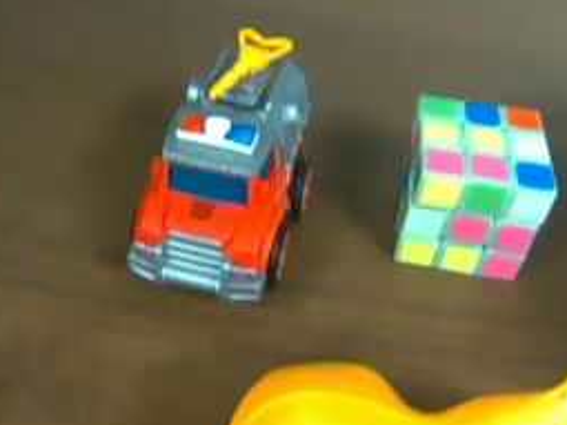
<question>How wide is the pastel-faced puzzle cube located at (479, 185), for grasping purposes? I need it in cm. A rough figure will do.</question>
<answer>About 6cm.</answer>
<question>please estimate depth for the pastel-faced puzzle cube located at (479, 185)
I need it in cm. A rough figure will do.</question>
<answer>About 29cm.</answer>
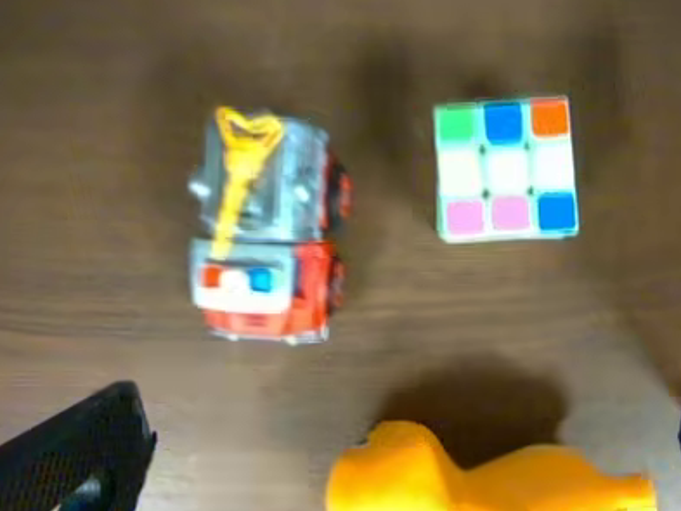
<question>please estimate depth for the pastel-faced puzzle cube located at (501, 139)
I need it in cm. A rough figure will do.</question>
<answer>About 24cm.</answer>
